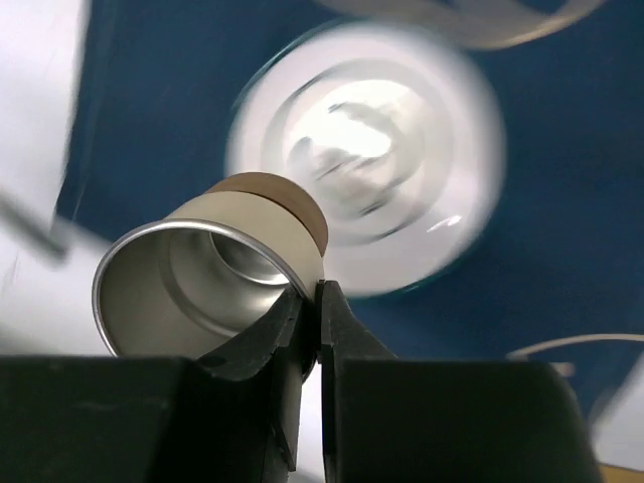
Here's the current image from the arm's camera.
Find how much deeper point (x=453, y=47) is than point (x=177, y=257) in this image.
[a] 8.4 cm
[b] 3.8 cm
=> a
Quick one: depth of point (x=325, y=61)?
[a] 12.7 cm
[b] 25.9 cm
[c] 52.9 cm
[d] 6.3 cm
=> b
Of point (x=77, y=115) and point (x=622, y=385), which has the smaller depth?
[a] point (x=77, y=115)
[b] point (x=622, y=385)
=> b
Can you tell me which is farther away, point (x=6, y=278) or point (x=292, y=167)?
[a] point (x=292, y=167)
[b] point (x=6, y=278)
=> b
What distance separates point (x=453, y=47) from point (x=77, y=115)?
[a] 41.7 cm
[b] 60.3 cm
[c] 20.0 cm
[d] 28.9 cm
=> d
